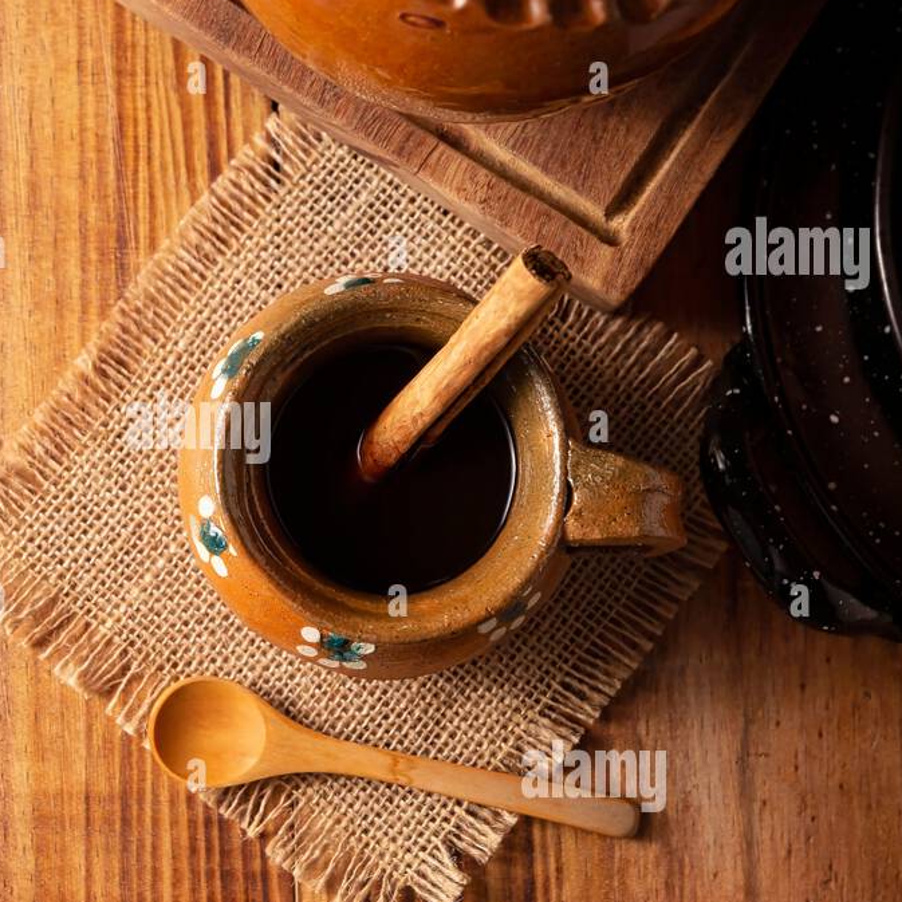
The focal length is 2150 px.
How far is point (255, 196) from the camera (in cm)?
57.4
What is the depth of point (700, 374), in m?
0.564
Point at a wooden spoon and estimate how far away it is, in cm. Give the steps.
Position in the image: (290, 748)
Edges: (150, 717), (638, 822)
Size in the image = sqrt((638 - 150)**2 + (822 - 717)**2) = 499 px
Actual size ~ 13.1 cm
Distance = focal length * actual size / size in the image = 2150 * 13.1 / 499 = 56.4 cm
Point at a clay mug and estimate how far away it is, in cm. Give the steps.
Position in the image: (441, 613)
Edges: (182, 448), (678, 546)
Size in the image = sqrt((678 - 182)**2 + (546 - 448)**2) = 506 px
Actual size ~ 11.9 cm
Distance = focal length * actual size / size in the image = 2150 * 11.9 / 506 = 50.6 cm
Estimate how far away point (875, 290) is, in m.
0.513
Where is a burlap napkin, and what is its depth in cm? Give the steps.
Position in the image: (170, 619)
Edges: (144, 278), (512, 822)
Size in the image = sqrt((512 - 144)**2 + (822 - 278)**2) = 657 px
Actual size ~ 17.4 cm
Distance = focal length * actual size / size in the image = 2150 * 17.4 / 657 = 56.9 cm
